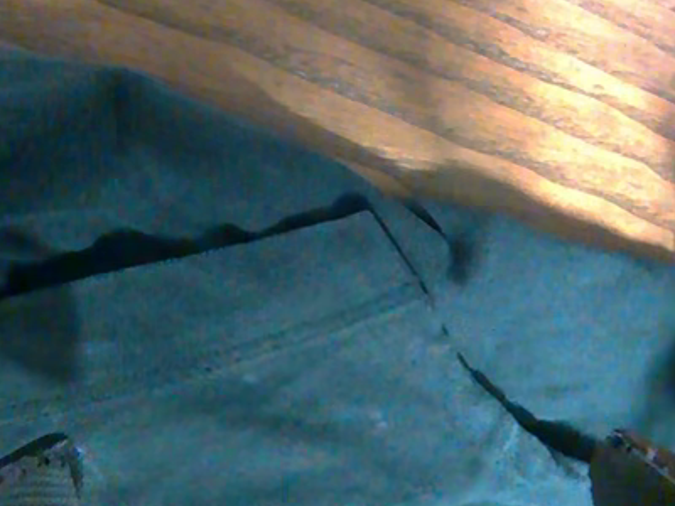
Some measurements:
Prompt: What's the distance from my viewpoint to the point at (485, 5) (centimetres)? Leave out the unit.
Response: 15.0

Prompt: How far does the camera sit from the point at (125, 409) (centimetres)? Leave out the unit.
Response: 12.1

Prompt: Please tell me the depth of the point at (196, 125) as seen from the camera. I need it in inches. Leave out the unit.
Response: 4.8

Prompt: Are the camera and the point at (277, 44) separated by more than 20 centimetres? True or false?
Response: False.

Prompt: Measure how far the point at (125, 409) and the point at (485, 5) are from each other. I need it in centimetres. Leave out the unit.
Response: 13.7

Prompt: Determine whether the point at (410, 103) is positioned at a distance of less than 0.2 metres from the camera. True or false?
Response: True.

